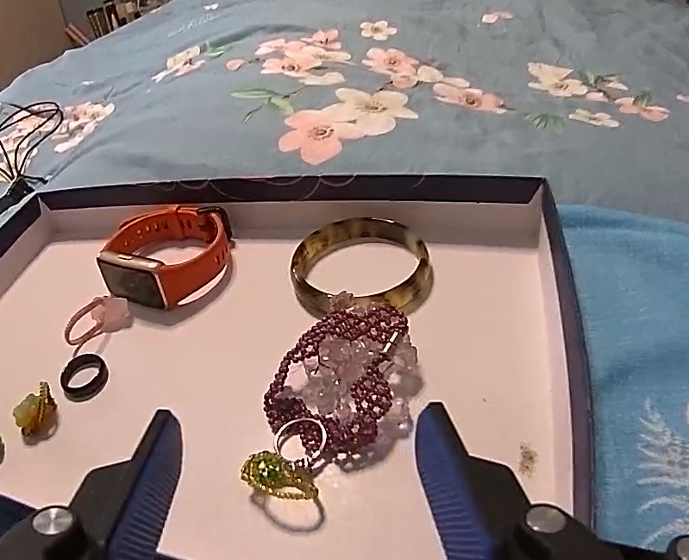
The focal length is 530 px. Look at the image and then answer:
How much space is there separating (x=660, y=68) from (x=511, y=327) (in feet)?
2.43

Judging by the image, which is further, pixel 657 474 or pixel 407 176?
pixel 407 176

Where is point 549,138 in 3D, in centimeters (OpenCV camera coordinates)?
(20.3, -13.8, 48.0)

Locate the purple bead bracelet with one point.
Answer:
[346, 383]

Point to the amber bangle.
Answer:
(363, 267)

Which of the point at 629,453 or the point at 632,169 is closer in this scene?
the point at 629,453

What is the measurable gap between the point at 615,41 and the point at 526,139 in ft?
1.74

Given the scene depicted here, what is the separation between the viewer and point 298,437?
17.8 cm

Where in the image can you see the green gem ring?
(281, 474)

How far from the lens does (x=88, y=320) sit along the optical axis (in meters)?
0.24

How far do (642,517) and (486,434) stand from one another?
0.06 metres

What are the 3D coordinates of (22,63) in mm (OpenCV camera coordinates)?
(-1624, -1133, 2193)

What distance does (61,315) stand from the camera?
246mm

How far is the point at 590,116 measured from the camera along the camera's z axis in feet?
1.79

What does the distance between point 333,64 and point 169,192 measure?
0.43 meters

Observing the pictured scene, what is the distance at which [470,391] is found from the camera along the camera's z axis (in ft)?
0.61

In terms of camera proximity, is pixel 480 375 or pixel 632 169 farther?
pixel 632 169

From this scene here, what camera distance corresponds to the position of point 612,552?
72 millimetres

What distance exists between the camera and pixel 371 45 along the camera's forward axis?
2.428ft

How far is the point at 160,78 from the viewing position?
2.528ft
